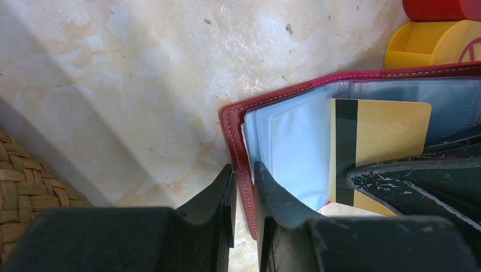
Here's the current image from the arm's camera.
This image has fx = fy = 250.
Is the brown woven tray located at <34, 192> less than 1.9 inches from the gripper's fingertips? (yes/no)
no
